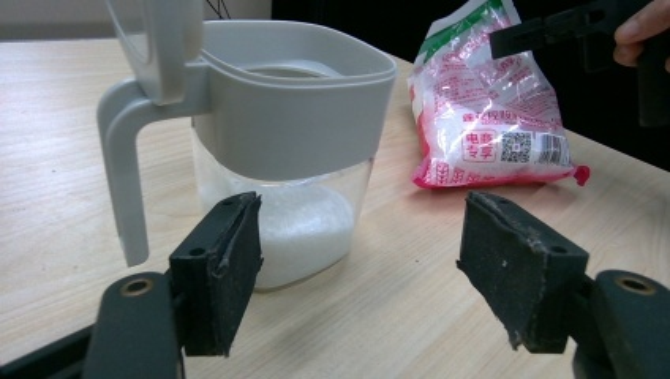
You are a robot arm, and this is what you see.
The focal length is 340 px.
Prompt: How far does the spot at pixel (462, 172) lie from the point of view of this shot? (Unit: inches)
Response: 9.3 inches

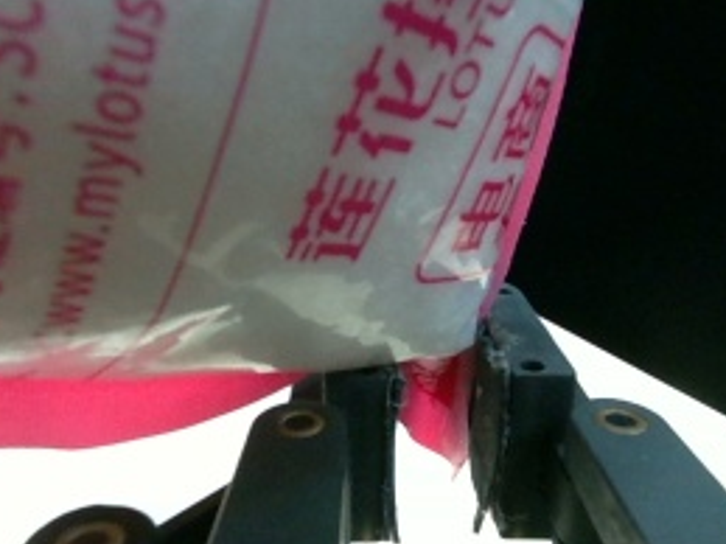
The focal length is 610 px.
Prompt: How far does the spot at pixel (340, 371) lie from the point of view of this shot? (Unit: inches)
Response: 3.1 inches

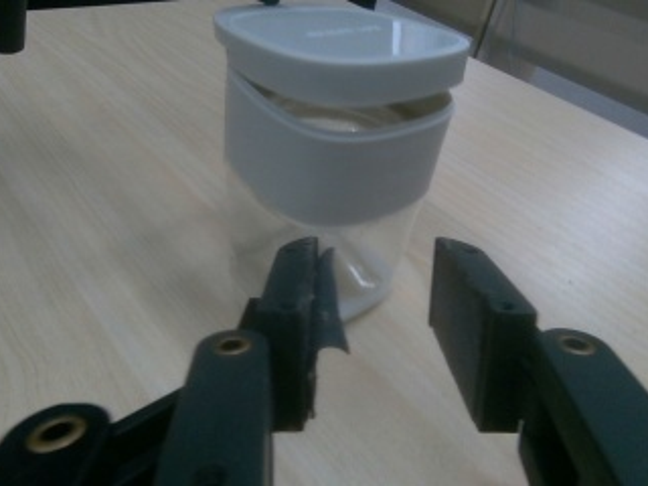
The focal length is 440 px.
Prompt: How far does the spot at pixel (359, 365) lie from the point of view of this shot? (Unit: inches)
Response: 7.7 inches

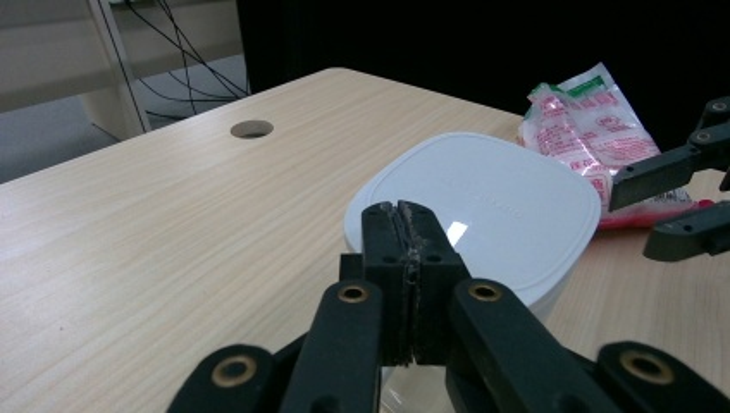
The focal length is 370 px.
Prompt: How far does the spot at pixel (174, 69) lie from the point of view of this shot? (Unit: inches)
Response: 59.7 inches

